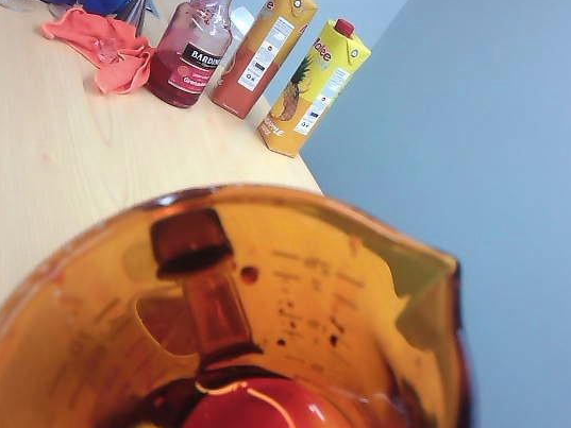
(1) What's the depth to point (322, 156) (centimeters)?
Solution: 255.1 centimeters
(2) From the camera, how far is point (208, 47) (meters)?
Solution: 0.723 meters
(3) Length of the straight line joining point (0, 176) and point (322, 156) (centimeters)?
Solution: 215.2 centimeters
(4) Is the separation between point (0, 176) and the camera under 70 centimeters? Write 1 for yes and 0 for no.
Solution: 1
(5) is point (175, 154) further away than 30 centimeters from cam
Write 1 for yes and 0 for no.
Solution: 1
